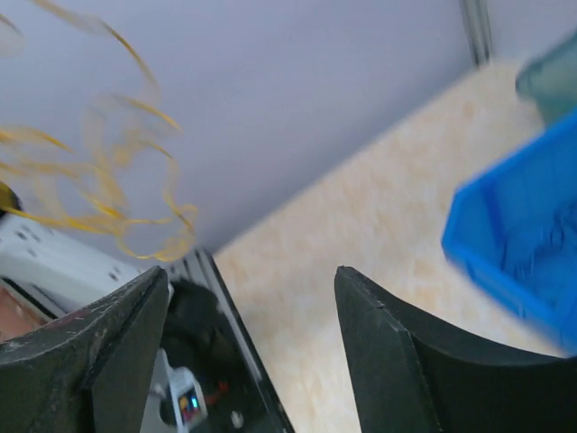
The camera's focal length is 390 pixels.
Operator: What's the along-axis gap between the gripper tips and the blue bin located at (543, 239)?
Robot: 18.9 centimeters
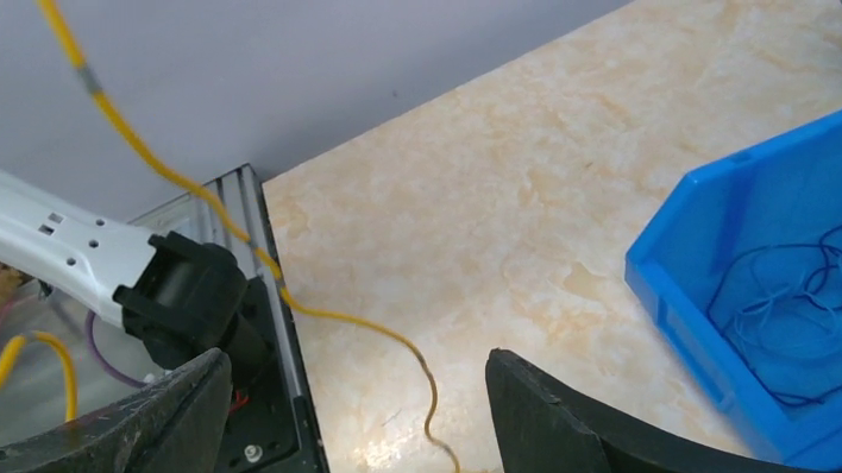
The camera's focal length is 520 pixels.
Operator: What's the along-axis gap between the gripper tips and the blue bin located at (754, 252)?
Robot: 17.2 centimeters
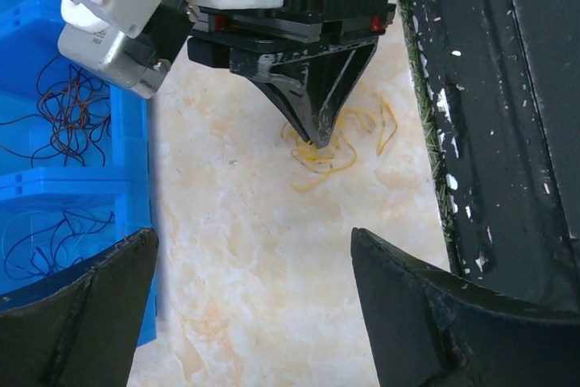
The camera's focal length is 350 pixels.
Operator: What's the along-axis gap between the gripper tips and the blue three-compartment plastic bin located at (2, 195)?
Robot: 11.5 centimeters
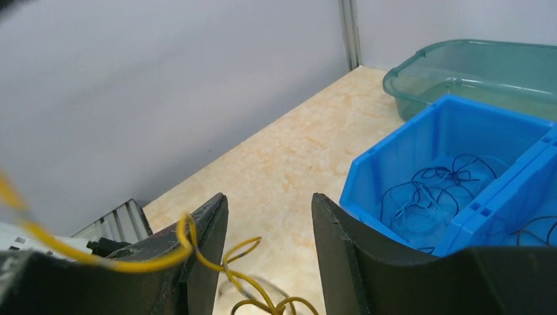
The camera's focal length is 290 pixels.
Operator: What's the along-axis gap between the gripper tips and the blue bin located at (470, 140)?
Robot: 22.2 centimeters
